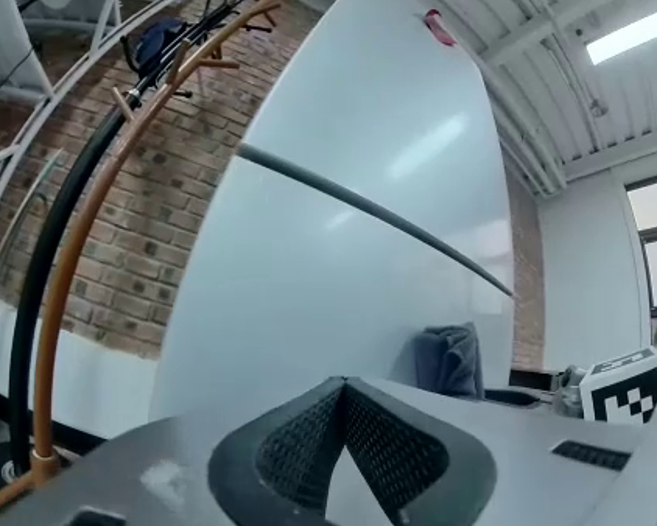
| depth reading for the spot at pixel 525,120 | 148.9 centimetres |
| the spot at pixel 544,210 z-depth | 230.2 centimetres |
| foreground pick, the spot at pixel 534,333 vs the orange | orange not found |
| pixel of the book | not found |
